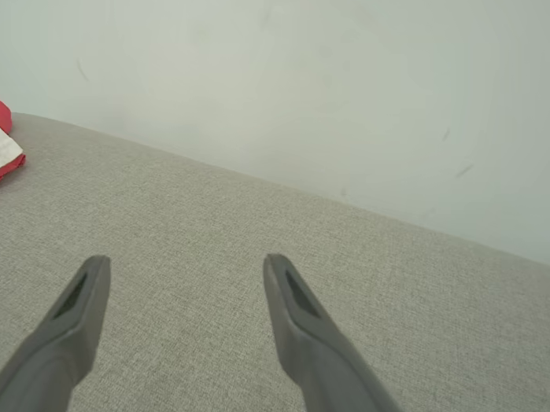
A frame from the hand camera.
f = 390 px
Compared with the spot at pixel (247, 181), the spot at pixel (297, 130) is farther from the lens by 15 centimetres.
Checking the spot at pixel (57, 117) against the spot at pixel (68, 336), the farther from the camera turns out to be the spot at pixel (57, 117).
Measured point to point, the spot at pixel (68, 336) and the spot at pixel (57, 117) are 71 centimetres apart.
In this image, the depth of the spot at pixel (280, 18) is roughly 47 centimetres.
